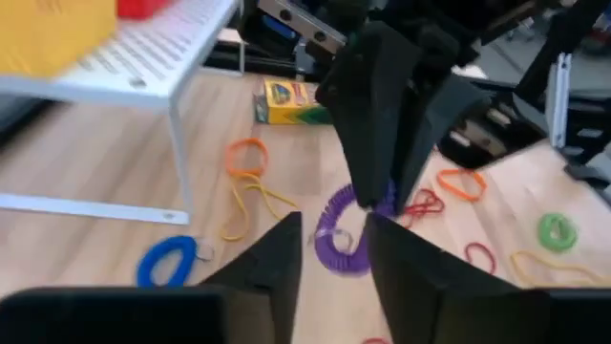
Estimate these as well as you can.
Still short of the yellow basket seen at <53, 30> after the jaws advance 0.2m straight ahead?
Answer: nope
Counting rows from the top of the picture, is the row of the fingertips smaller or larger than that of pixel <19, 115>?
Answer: larger
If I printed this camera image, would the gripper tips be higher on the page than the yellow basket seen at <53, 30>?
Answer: nope
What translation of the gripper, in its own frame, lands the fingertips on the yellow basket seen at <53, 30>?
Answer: 0.158m left, 0.073m up, 0.098m forward
